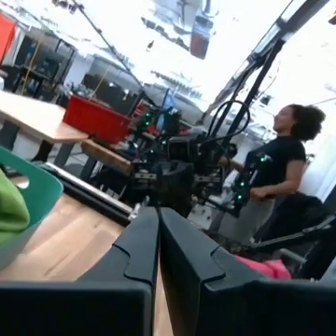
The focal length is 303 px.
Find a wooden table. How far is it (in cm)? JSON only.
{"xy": [66, 246], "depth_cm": 53.6}
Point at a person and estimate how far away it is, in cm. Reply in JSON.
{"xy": [279, 159], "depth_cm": 205.5}
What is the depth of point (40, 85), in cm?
507.2
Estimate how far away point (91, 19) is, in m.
5.086
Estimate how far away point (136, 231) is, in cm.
8.3
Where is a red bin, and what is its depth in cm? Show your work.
Pixel: (101, 116)
Edges: (67, 106), (126, 135)
Apparent size = sqrt((126 - 67)^2 + (135 - 106)^2) = 66 px
Actual size: about 48.8 cm
Depth = focal length * actual size / apparent size = 303 * 48.8 / 66 = 224.0 cm
